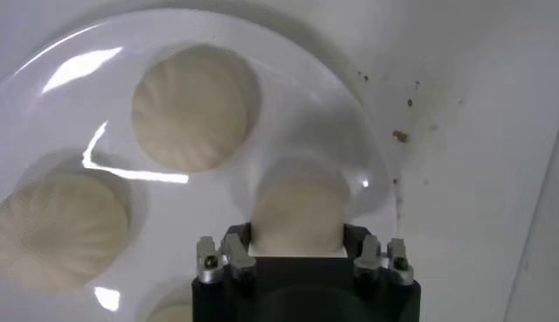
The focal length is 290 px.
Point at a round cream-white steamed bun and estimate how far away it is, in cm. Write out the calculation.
Pixel: (63, 217)
Opposite edges: (63, 174), (63, 290)
Apparent size = 290 - 174 = 116 px
Physical size ~ 8.3 cm
Distance from the camera = focal length * physical size / apparent size = 290 * 8.3 / 116 = 20.8 cm
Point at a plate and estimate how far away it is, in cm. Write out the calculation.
Pixel: (66, 133)
Opposite edges: (121, 16), (195, 245)
Apparent size = sqrt((195 - 121)**2 + (245 - 16)**2) = 241 px
Physical size ~ 17.4 cm
Distance from the camera = focal length * physical size / apparent size = 290 * 17.4 / 241 = 20.9 cm
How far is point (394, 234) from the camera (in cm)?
24.2
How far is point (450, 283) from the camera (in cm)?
26.5
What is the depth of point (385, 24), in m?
0.230
